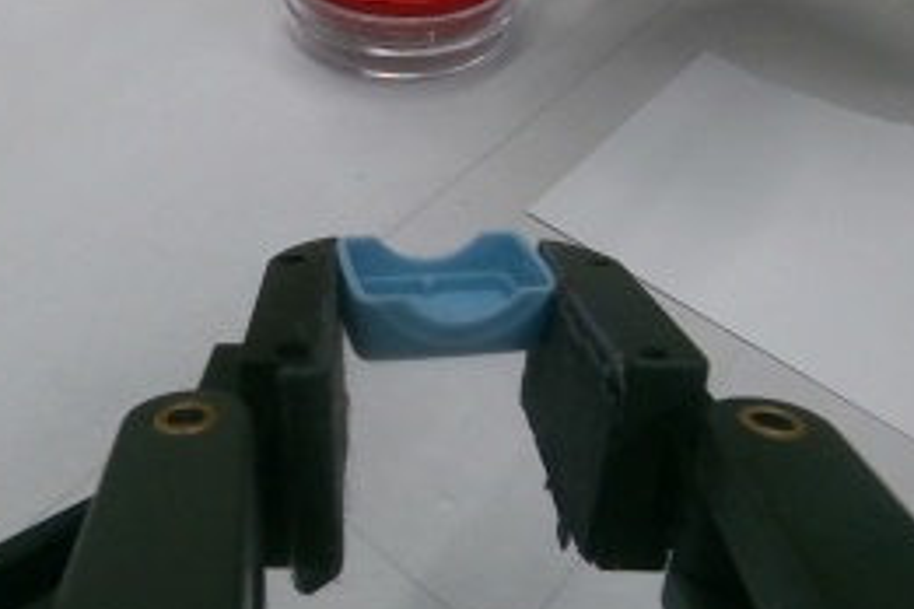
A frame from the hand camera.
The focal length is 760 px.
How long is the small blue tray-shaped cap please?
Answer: Roughly 28 mm at its longest.
